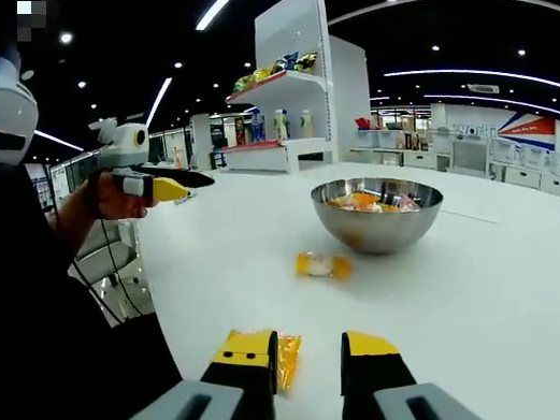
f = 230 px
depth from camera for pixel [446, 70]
About 317.1 cm.
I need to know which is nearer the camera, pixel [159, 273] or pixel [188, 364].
Pixel [188, 364].
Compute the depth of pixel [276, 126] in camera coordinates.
Somewhere near 116.6 cm.
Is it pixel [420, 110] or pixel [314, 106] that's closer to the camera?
Pixel [314, 106], I think.
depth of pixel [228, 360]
The camera is 7.3 cm from pixel [228, 360].
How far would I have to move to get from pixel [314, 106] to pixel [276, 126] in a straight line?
28.8 cm or so.
